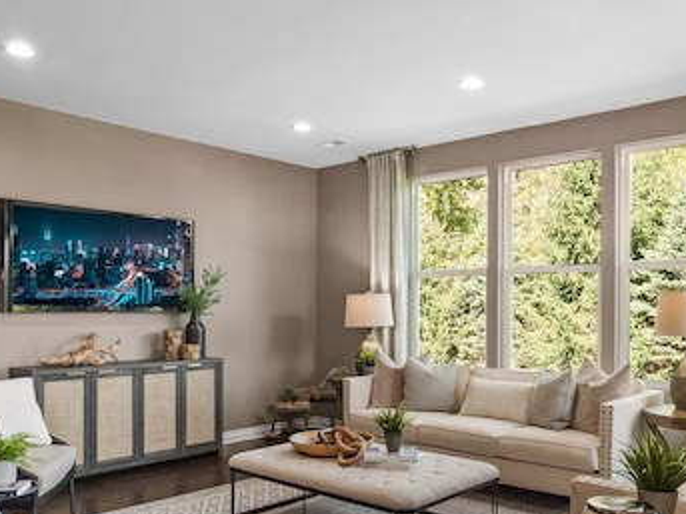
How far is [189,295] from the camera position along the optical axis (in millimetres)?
5815

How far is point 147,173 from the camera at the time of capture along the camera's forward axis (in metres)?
5.82

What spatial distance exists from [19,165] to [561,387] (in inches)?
165

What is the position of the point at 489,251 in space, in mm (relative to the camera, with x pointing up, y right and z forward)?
(45, 1271, 5670)

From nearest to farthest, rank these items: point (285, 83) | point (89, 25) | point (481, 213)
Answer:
1. point (89, 25)
2. point (285, 83)
3. point (481, 213)

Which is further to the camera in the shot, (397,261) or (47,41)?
(397,261)

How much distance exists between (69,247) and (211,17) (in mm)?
2502

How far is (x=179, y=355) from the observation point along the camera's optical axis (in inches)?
223

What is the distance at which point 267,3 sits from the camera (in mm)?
3379

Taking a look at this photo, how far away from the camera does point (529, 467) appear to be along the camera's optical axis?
401 centimetres

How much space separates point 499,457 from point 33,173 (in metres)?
3.95

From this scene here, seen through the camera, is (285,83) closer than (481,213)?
Yes

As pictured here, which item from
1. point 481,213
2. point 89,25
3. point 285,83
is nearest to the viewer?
point 89,25

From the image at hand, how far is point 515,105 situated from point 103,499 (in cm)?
397

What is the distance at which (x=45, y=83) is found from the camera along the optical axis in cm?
465

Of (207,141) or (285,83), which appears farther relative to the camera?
(207,141)

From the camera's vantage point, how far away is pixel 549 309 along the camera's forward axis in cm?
529

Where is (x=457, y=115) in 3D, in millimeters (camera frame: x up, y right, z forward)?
(1092, 897, 5208)

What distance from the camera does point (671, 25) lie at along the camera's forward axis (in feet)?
11.4

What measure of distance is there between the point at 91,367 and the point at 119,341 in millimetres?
544

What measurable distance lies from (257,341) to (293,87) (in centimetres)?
274

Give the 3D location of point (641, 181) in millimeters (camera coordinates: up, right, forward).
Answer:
(564, 2235, 4869)

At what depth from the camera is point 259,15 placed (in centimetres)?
352
